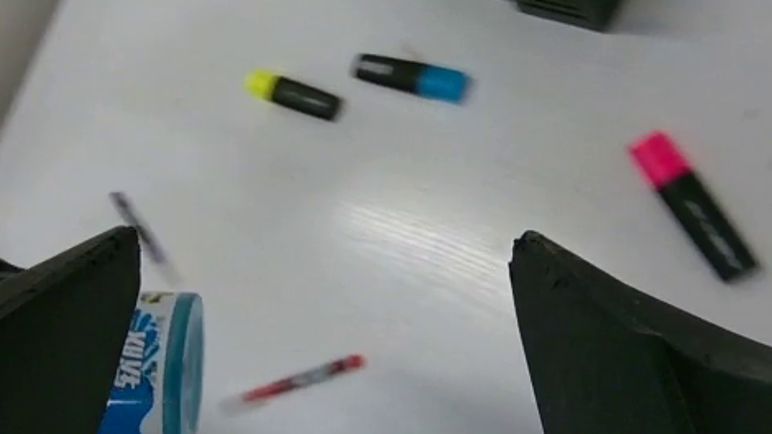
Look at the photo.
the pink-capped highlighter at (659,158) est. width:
1.0 inches.
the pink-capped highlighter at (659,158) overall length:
4.1 inches.
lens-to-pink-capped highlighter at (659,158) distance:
16.8 inches.
